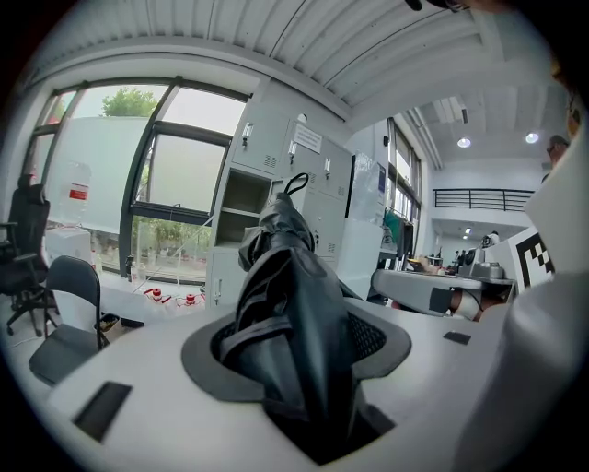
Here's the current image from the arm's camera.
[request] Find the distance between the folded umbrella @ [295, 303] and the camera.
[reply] In camera coordinates, the folded umbrella @ [295, 303] has a depth of 3.0 inches.
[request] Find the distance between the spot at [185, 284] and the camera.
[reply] In camera coordinates, the spot at [185, 284] has a depth of 45.2 inches.
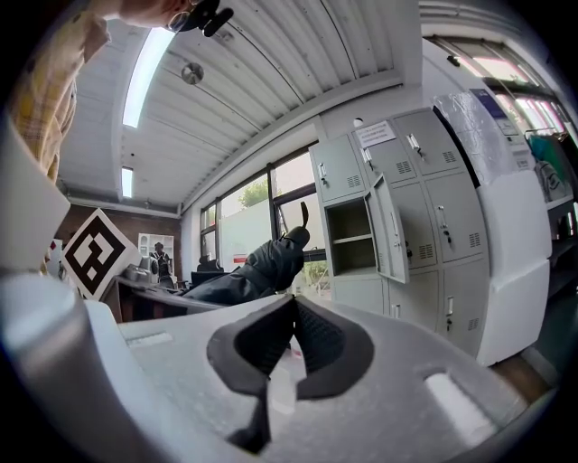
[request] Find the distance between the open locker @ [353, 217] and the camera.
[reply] In camera coordinates, the open locker @ [353, 217] has a depth of 43.3 inches.
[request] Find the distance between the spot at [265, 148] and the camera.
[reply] In camera coordinates, the spot at [265, 148] has a depth of 74.1 inches.
